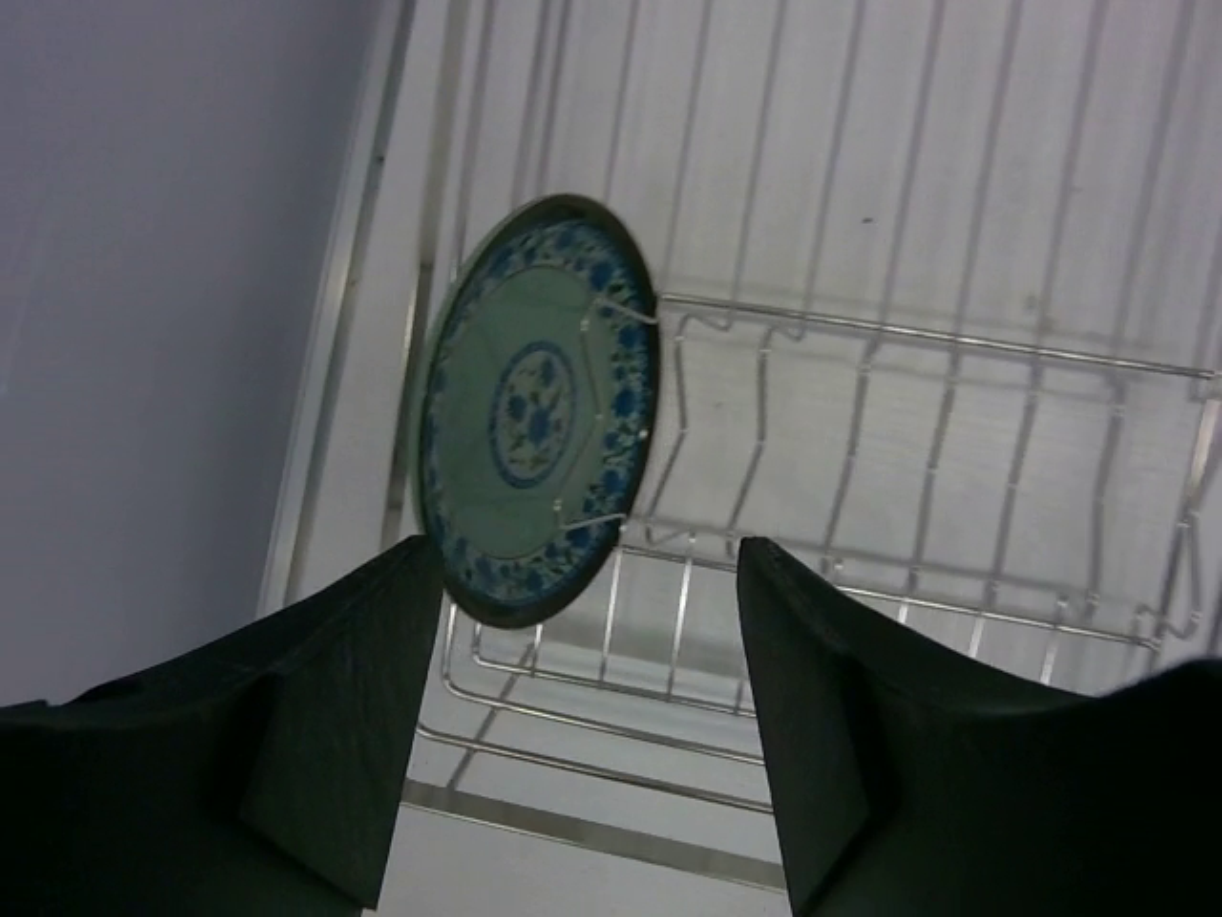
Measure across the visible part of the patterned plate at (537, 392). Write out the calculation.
Real span ≈ 14.2 cm
Edges: (493, 625), (572, 197)
Span in the image = √((572 - 493)² + (625 - 197)²) = 435 px
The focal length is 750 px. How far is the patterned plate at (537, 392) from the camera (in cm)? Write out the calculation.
Distance = focal length × real span / span in the image = 750 × 14.2 / 435 = 24.5 cm
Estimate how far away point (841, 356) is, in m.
0.321
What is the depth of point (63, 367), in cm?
25.1
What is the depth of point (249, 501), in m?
0.357
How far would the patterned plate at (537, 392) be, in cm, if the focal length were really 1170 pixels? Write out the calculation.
Distance = focal length × real span / span in the image = 1170 × 14.2 / 435 = 38.2 cm
